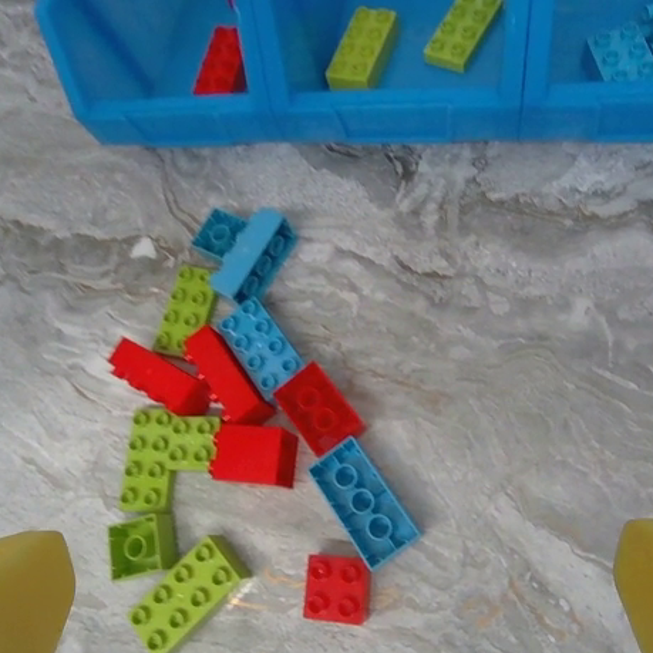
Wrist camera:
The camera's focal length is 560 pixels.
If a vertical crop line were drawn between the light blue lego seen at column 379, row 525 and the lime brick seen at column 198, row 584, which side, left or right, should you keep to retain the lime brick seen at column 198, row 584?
Left.

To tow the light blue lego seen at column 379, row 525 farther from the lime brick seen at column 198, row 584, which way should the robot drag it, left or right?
Right.

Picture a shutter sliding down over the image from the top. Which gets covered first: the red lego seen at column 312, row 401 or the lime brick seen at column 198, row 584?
The red lego.

